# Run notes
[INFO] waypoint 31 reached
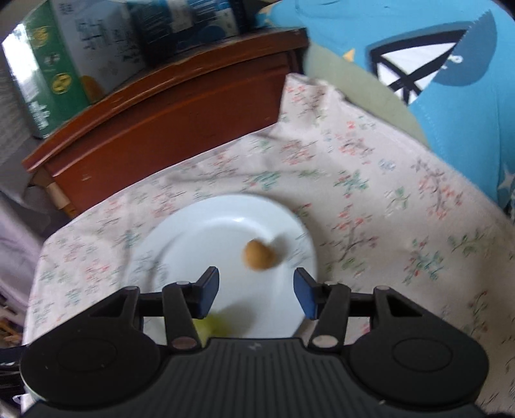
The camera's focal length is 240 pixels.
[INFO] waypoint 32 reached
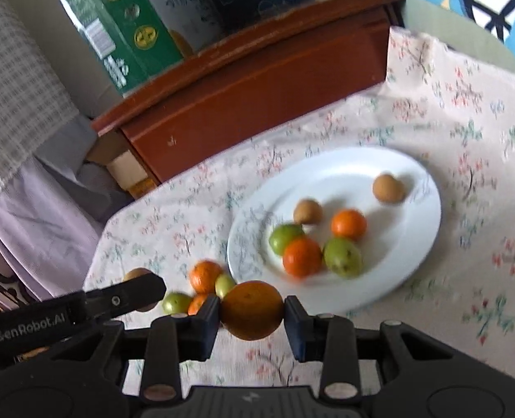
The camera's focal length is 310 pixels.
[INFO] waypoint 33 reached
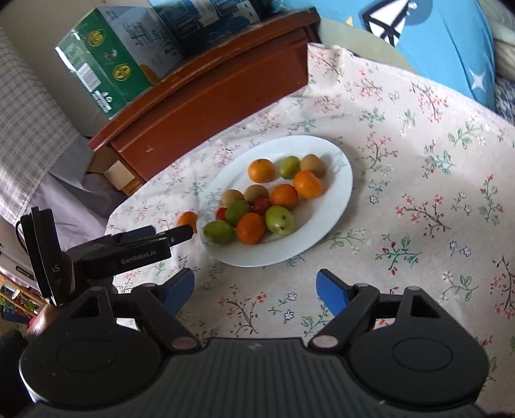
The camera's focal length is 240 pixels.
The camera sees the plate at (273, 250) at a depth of 23.8 cm.
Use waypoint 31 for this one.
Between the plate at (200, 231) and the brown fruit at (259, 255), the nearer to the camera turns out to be the brown fruit.
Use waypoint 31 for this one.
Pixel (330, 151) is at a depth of 30.5 cm.
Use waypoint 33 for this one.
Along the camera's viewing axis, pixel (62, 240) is 53.3 cm out.
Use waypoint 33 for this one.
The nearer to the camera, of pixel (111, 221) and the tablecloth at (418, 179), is the tablecloth at (418, 179).
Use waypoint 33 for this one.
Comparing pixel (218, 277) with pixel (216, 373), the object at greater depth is pixel (218, 277).
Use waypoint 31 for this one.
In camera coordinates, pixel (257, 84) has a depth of 31.4 cm.
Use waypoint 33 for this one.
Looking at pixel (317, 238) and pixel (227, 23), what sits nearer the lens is pixel (317, 238).
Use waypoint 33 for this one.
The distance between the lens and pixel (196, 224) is 31.0 cm.
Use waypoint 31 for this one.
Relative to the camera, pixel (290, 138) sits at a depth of 35.3 cm.
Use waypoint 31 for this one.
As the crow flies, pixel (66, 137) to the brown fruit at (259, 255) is 32.3 cm.
